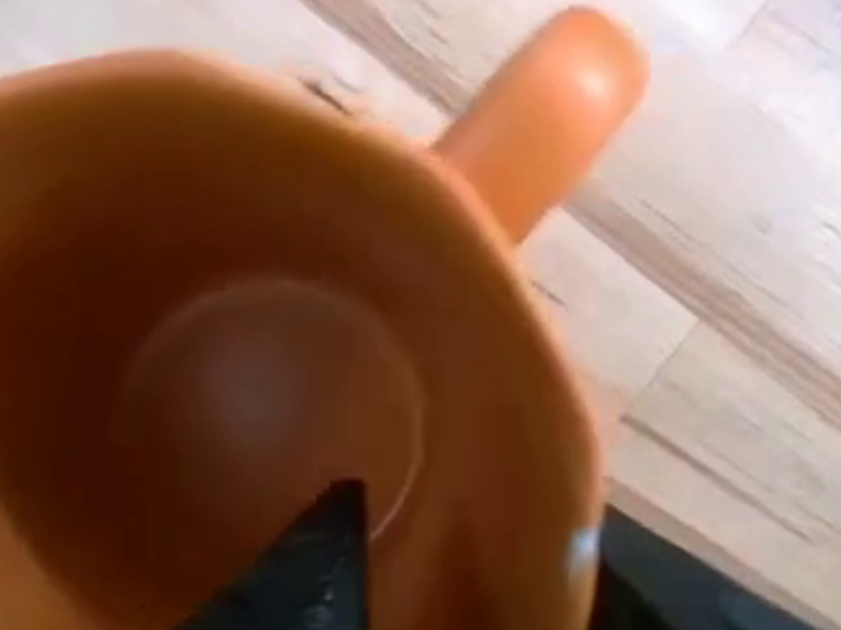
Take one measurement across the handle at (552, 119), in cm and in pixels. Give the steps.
Actual span ≈ 2.6 cm
Edges: (500, 67), (593, 160)
Span in pixels = √((593 − 500)² + (160 − 67)²) = 132 px
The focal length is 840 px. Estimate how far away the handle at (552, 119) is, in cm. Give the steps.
Distance = focal length × actual span ÷ span in pixels = 840 × 2.6 ÷ 132 = 16.5 cm
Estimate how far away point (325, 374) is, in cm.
15.0
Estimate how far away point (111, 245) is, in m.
0.114
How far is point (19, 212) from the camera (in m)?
0.095
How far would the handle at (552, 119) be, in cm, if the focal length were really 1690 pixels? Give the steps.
Distance = focal length × actual span ÷ span in pixels = 1690 × 2.6 ÷ 132 = 33.3 cm
